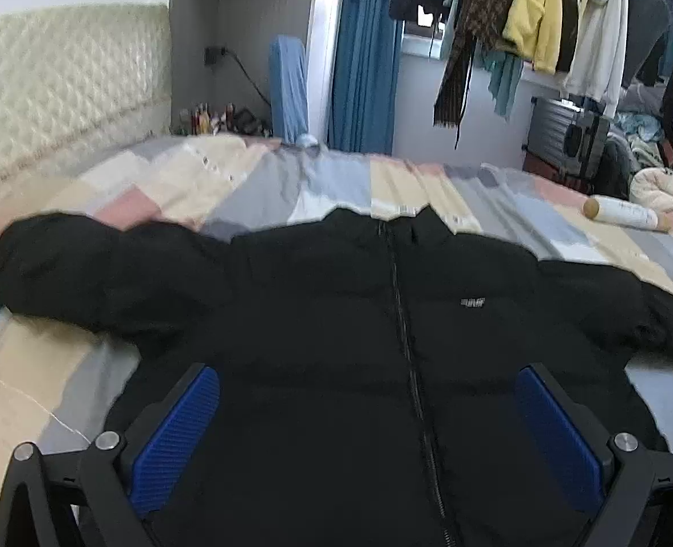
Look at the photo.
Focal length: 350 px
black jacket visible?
Yes.
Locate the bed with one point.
(279, 185)
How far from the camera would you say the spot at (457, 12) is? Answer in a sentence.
Its depth is about 1223 millimeters.
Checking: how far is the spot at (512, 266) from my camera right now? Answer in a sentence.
That's 473 millimeters.
